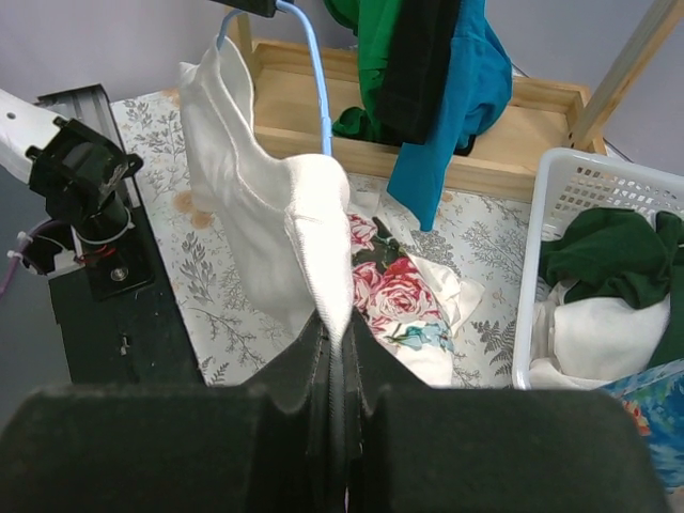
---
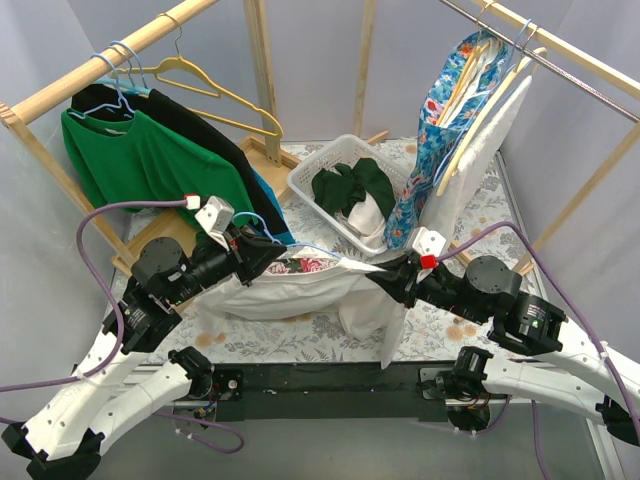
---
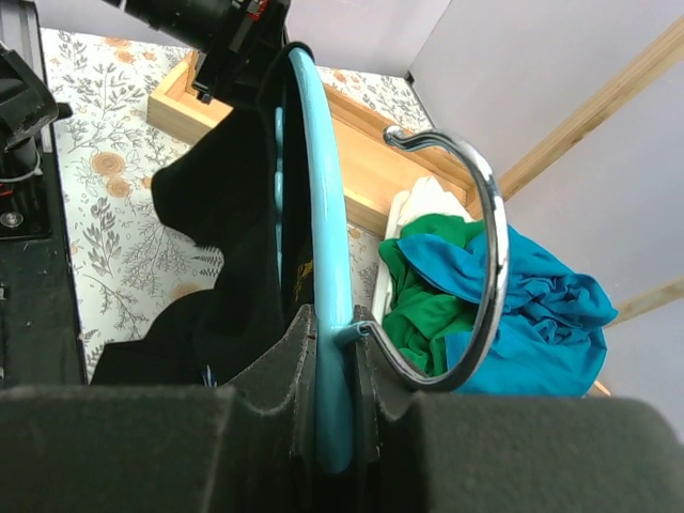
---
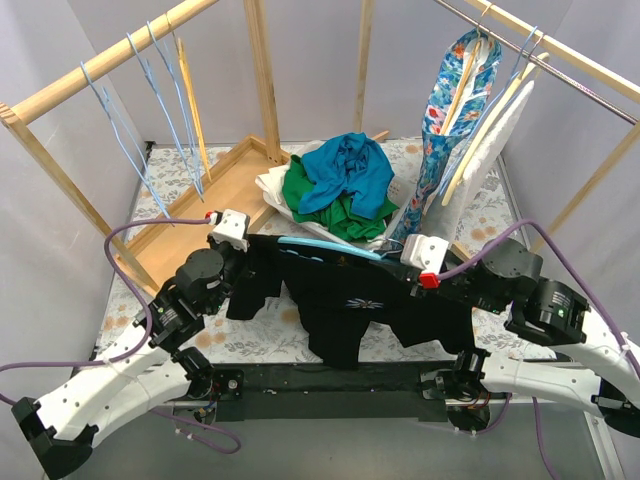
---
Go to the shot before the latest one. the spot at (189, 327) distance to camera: 41.6cm
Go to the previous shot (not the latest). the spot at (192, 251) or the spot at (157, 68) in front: The spot at (192, 251)
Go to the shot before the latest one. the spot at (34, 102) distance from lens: 41.1cm
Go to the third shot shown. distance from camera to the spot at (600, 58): 66.5cm
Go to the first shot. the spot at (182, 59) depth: 71.4cm
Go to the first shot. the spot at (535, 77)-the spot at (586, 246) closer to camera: The spot at (586, 246)
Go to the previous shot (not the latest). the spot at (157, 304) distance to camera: 48.8cm
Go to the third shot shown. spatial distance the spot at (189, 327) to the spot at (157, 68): 47.8cm
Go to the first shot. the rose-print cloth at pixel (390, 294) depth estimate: 42.7cm
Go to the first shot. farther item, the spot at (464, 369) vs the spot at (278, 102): The spot at (278, 102)
